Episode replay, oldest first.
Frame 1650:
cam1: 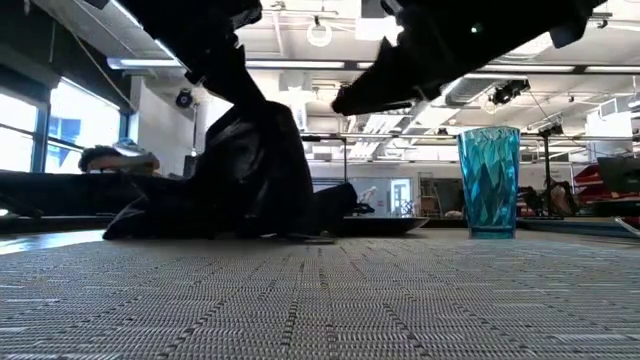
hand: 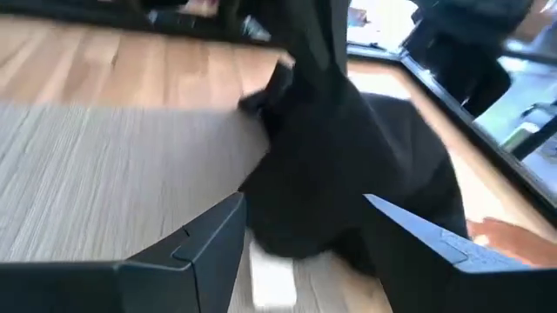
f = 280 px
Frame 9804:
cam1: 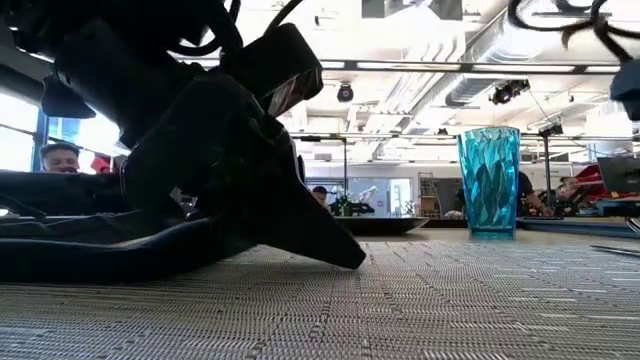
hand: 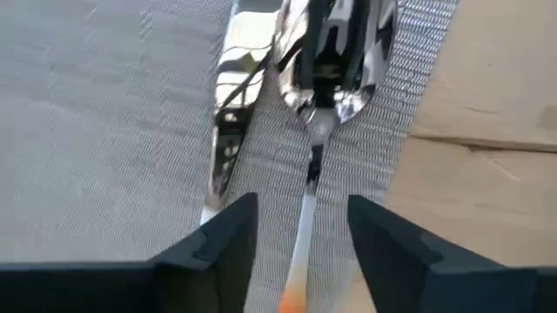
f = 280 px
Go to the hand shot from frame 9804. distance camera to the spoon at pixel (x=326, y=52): 11.1 centimeters
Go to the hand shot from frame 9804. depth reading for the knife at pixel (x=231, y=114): 13.0 centimeters
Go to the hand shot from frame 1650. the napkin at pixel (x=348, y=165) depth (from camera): 19.0 centimeters
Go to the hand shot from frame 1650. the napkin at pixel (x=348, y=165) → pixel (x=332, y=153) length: 1.4 centimeters
